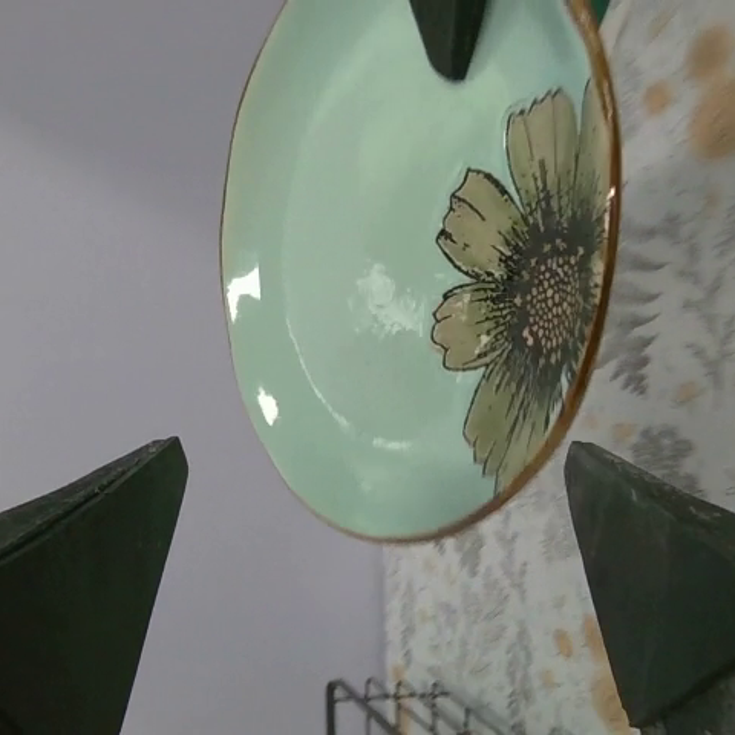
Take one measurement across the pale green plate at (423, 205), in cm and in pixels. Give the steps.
Actual size ≈ 15.0 cm
Edges: (421, 42), (421, 539)
Size in the image = 539 − 42 = 497 px
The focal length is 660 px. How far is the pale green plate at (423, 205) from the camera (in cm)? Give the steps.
Distance from the camera = focal length × actual size ÷ size in the image = 660 × 15.0 ÷ 497 = 19.9 cm
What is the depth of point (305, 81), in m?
0.238
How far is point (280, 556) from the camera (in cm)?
72.5
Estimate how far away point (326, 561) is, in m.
0.747
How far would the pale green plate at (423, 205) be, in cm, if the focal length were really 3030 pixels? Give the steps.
Distance from the camera = focal length × actual size ÷ size in the image = 3030 × 15.0 ÷ 497 = 91.4 cm
